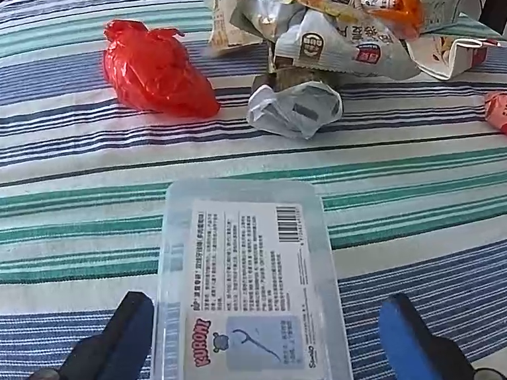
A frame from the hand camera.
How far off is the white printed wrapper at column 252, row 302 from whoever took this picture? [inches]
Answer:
about 4.6 in
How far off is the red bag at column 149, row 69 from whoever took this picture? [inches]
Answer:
about 7.9 in
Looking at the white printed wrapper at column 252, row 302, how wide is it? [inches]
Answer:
about 1.6 in
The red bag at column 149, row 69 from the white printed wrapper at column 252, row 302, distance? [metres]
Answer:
about 0.140 m
